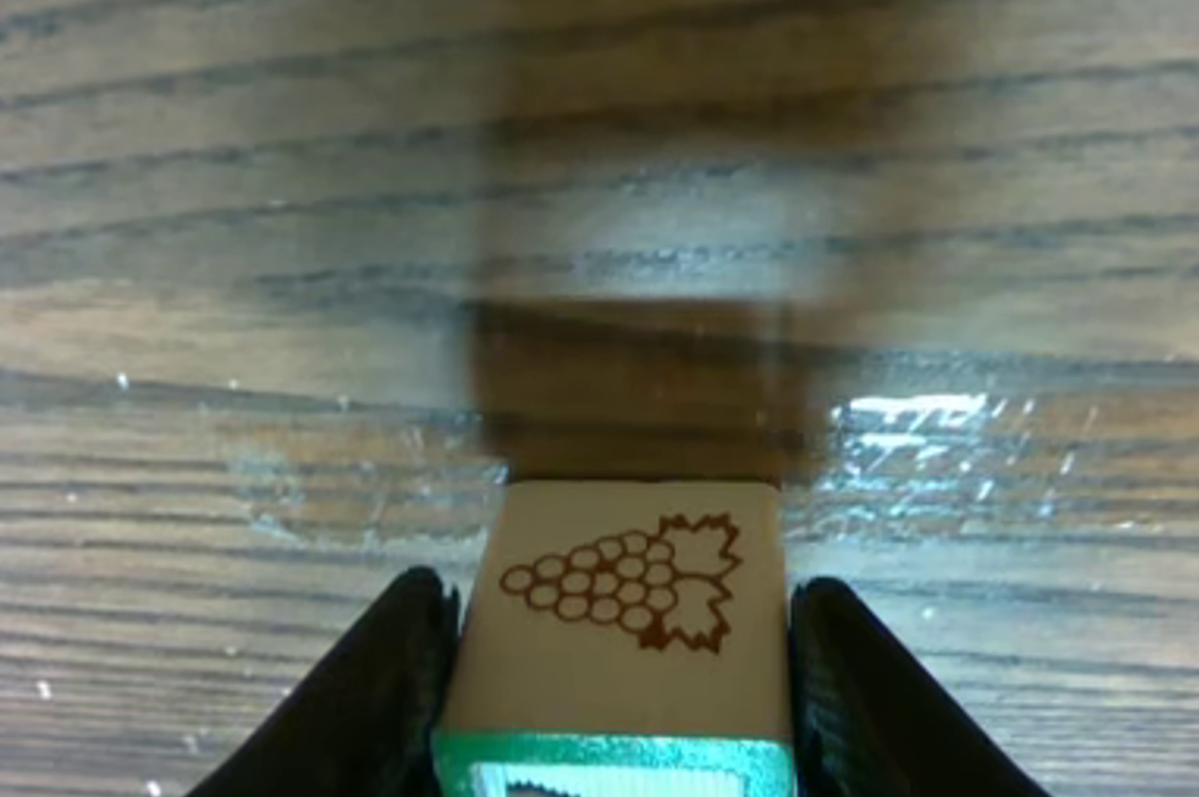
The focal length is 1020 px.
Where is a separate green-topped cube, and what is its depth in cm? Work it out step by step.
Position in the image: (619, 685)
Edge pixels: (459, 651), (783, 651)
Span in the image = 783 − 459 = 324 px
Physical span ≈ 2.8 cm
Depth = focal length × physical span ÷ span in the image = 1020 × 2.8 ÷ 324 = 8.8 cm
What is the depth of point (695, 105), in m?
0.09
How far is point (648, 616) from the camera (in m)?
0.09
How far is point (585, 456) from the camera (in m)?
0.11
